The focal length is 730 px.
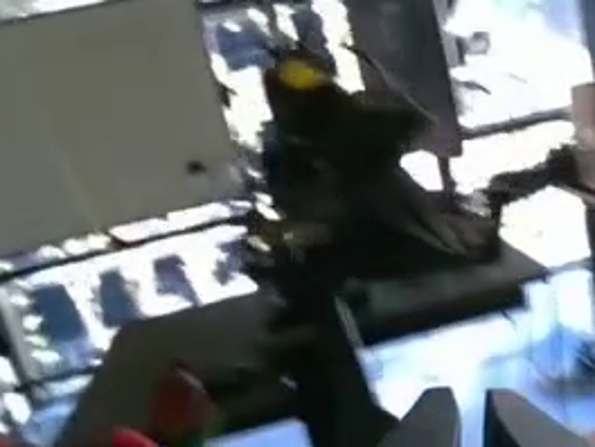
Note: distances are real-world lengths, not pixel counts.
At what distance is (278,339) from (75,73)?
2387 millimetres

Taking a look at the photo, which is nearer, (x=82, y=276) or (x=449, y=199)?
(x=449, y=199)

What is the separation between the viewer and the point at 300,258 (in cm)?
43.6

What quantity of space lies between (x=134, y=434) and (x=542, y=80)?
352.5cm

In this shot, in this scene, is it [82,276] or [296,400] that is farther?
[82,276]

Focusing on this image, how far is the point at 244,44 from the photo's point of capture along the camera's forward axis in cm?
370.6

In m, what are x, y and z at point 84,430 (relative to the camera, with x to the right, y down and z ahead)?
(-0.312, 0.309, 1.123)

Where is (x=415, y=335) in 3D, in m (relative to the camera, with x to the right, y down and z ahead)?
(0.174, 0.163, 1.049)

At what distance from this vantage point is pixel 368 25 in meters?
1.316

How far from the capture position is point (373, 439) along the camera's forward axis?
0.669 metres

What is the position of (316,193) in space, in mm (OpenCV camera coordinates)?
(14, -19, 469)

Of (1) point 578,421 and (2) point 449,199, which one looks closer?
(2) point 449,199

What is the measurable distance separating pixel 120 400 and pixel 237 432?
0.747 feet

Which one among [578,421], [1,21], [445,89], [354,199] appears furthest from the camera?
[1,21]

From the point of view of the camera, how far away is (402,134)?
46.5cm

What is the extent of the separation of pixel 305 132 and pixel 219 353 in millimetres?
828

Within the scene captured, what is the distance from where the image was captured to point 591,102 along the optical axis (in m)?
2.290

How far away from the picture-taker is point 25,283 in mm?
3394

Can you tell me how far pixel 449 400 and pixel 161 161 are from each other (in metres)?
3.207

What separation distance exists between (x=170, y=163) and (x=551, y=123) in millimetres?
1891

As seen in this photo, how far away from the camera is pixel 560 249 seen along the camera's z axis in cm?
329.8

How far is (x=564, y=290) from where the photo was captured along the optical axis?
130.84 inches

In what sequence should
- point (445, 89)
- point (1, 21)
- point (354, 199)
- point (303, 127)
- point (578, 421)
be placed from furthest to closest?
point (1, 21) → point (578, 421) → point (445, 89) → point (303, 127) → point (354, 199)
